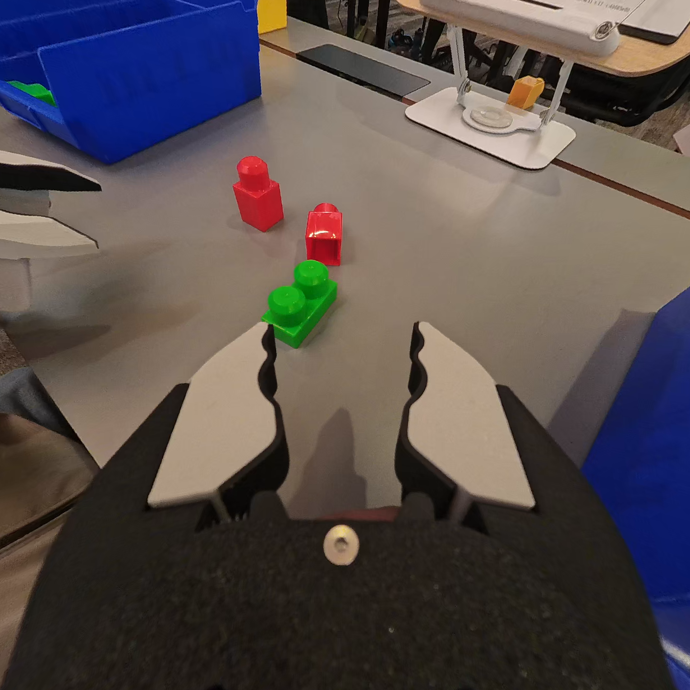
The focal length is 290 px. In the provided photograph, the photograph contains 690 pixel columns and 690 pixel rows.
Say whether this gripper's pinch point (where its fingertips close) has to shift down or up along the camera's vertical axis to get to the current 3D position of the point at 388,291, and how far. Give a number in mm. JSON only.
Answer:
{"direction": "up", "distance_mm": 39}

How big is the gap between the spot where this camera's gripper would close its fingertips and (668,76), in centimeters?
188.1

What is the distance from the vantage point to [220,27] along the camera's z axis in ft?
1.160

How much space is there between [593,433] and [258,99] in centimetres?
59.8

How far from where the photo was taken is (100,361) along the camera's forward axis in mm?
215

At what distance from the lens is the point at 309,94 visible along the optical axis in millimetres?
471

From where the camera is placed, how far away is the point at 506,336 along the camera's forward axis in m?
0.245

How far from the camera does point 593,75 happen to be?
1.221 metres

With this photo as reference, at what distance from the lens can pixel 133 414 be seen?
0.196m

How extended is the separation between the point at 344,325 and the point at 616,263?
0.295m

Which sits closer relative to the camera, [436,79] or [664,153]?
[664,153]

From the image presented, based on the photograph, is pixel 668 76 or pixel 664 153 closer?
pixel 664 153

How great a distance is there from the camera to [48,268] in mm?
257

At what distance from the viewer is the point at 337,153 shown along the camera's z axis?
0.383 meters

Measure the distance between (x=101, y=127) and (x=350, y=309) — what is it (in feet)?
1.120

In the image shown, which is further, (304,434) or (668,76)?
(668,76)

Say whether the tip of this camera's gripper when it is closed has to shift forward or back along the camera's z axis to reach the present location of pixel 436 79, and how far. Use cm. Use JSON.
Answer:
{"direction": "forward", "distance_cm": 38.8}

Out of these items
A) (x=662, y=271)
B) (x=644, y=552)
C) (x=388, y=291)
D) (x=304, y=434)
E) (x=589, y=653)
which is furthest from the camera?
(x=662, y=271)

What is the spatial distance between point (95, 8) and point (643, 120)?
1910 millimetres

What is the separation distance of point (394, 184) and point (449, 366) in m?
0.327

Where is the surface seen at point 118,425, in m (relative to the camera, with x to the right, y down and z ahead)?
(-0.150, 0.053, 0.192)

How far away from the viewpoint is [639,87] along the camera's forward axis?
118.2cm

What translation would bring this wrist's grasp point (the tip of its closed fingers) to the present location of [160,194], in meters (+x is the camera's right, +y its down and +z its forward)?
(-0.203, -0.157, 0.176)

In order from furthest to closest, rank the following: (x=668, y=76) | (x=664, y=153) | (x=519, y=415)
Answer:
(x=668, y=76)
(x=664, y=153)
(x=519, y=415)

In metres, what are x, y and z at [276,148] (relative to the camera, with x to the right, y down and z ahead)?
(-0.090, -0.258, 0.381)

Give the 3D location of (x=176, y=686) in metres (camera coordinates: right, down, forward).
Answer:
(-0.021, 0.043, 0.036)
